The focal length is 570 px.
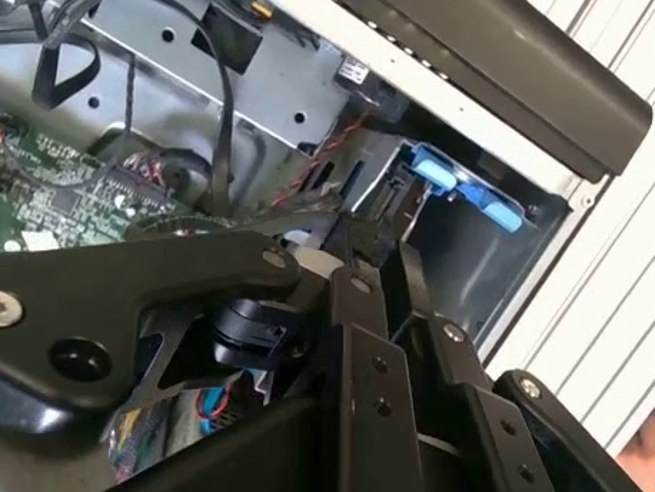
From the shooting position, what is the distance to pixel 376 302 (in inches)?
4.78

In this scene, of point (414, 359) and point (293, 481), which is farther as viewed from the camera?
point (414, 359)

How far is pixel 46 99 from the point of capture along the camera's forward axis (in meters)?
0.249

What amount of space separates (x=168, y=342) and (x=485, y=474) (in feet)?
0.180

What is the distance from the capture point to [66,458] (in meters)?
0.066

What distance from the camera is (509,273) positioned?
0.228 meters

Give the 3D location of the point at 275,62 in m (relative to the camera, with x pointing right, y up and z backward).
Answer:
(-0.021, 0.076, -0.242)

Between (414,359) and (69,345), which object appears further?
(414,359)

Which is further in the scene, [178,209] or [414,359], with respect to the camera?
[178,209]

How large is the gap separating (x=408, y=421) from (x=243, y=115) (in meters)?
0.189

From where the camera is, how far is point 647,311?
1.420 ft

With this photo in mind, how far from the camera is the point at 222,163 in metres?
0.245

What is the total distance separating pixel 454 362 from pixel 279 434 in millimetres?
47

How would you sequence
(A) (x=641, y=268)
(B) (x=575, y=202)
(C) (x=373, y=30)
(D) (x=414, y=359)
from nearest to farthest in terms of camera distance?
1. (D) (x=414, y=359)
2. (C) (x=373, y=30)
3. (B) (x=575, y=202)
4. (A) (x=641, y=268)

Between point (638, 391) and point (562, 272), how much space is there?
142 mm

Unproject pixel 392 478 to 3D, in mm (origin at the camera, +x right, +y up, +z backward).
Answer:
(8, -29, -69)

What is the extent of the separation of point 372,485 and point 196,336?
5.0 centimetres

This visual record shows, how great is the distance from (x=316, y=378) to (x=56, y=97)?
23.4cm

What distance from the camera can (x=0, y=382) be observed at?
0.062 metres

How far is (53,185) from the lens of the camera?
1.029ft

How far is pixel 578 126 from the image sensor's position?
7.68 inches

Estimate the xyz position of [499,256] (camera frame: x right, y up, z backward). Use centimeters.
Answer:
(7.6, -0.5, -24.4)

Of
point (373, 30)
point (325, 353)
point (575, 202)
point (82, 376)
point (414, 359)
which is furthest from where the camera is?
point (575, 202)
